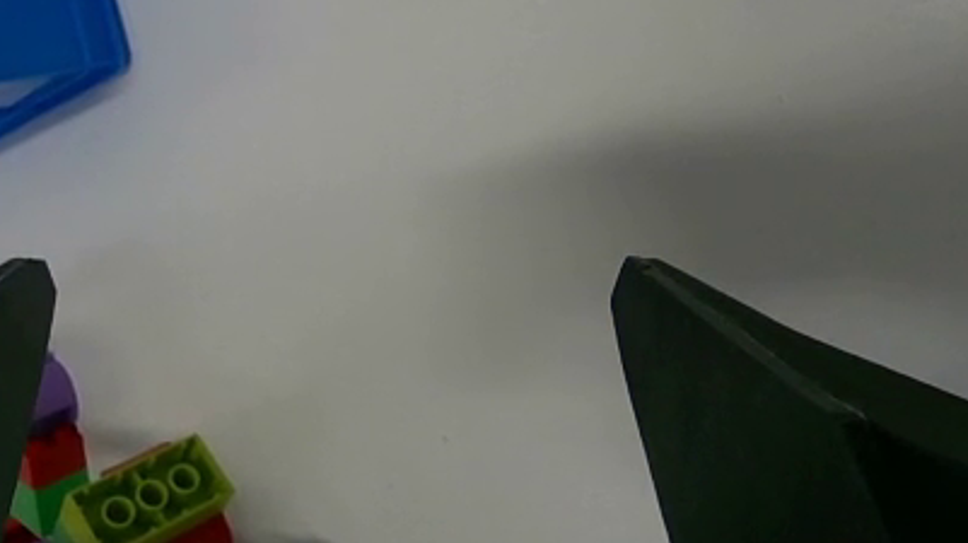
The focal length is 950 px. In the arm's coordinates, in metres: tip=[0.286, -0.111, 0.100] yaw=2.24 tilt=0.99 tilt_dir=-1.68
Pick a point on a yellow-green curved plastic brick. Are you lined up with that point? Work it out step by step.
Yellow-green curved plastic brick: pixel (172, 488)
Spot straight below the gripper: (687, 159)
Error right in the image ≈ -0.204 m
Error up in the image ≈ -0.175 m
Image right, in the arm's axes = (cos(yaw), sin(yaw)) = (cos(2.24), sin(2.24)) = (-0.620, 0.784)
Image up, in the arm's axes = (-sin(yaw), cos(yaw)) = (-0.784, -0.620)
Move = error right * image right + error up * image up = -0.204 * (-0.620, 0.784) + (-0.175) * (-0.784, -0.620) = (0.264, -0.051) m
Goal = tip + move = (0.286, -0.111) + (0.264, -0.051) = (0.550, -0.162) m
Distance to move = sqrt(0.264^2 + (-0.051)^2) = 0.269 m
Lined up (within 0.02 m)? 0.269 >= 0.02, so no
